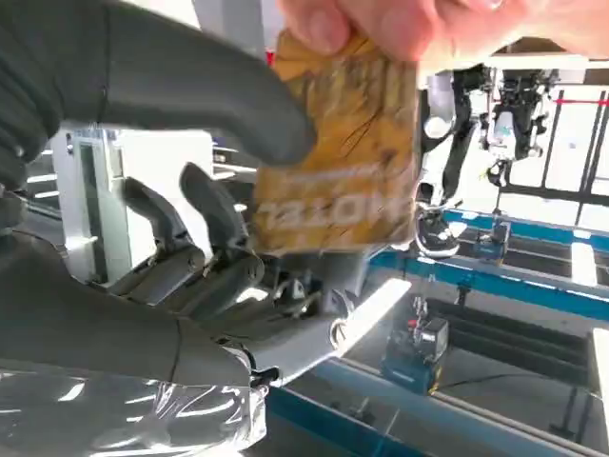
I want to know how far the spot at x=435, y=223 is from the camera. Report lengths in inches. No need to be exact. 77
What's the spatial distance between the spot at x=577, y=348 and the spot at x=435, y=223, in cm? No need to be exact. 198
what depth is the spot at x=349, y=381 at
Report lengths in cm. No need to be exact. 242
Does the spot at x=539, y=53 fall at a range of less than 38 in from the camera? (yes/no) no
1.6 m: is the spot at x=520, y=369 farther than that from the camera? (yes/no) yes
